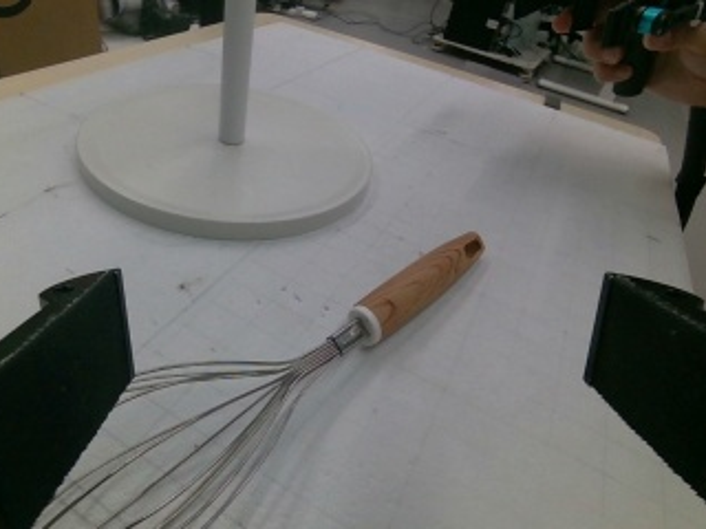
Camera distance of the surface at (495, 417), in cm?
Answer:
21.7 cm
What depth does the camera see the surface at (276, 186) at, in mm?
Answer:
308 mm
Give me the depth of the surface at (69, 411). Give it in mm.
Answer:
70 mm
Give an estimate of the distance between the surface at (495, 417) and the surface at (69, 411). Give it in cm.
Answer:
18.7 cm
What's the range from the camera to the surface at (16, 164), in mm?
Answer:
285 mm
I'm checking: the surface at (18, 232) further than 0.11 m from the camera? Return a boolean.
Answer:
True
